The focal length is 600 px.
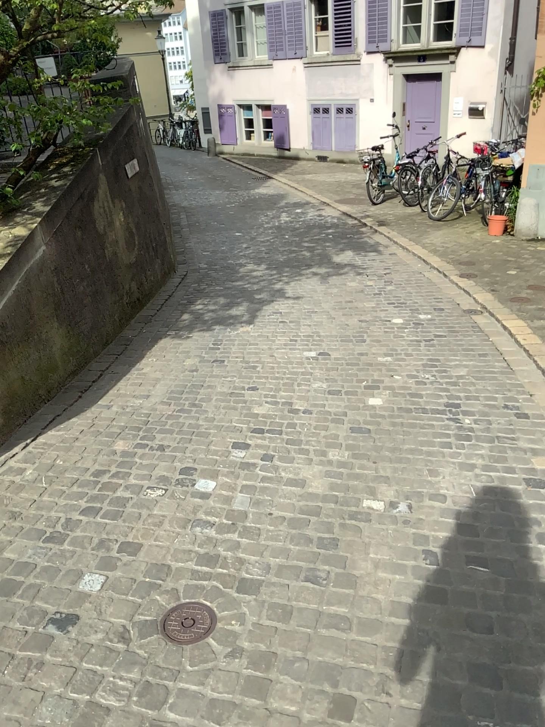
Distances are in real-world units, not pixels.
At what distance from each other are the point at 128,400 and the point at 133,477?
3.04 ft

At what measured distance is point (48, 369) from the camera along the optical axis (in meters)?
3.66

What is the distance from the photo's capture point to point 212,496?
268 centimetres

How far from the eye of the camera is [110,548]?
235cm

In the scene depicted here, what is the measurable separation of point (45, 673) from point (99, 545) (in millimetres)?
598

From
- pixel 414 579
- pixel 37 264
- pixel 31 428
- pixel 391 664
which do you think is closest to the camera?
pixel 391 664

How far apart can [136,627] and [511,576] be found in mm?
1333

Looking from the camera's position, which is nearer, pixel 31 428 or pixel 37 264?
pixel 31 428

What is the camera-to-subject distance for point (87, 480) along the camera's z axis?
281 centimetres

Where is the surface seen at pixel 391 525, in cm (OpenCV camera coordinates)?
(50, 70, 249)

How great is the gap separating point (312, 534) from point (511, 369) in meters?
2.37

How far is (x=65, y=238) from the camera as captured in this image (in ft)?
13.5

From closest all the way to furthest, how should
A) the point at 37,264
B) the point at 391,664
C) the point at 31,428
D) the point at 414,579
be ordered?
the point at 391,664
the point at 414,579
the point at 31,428
the point at 37,264

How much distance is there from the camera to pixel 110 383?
3.93 metres

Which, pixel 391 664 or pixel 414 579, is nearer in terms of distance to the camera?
pixel 391 664

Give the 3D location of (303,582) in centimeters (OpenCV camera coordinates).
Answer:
(12, 82, 217)

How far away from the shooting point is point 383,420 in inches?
134

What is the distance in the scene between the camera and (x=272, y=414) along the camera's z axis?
348cm

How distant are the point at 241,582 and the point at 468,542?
0.91 metres

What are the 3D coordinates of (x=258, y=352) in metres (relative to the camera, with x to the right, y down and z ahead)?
(-0.10, -0.03, 4.48)

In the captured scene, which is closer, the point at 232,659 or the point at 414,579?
the point at 232,659

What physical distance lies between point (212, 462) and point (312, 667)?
1277 millimetres

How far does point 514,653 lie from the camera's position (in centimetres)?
187
